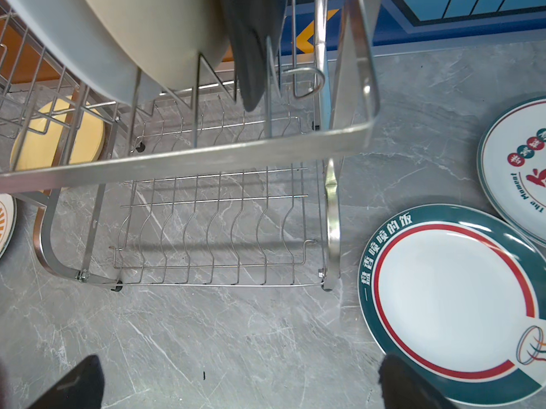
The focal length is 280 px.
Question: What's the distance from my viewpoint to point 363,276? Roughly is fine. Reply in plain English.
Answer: The depth is 36 centimetres.

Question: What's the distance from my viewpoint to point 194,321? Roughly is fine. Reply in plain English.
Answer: The depth is 38 centimetres.

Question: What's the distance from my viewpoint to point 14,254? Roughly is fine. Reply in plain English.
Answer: The depth is 45 centimetres.

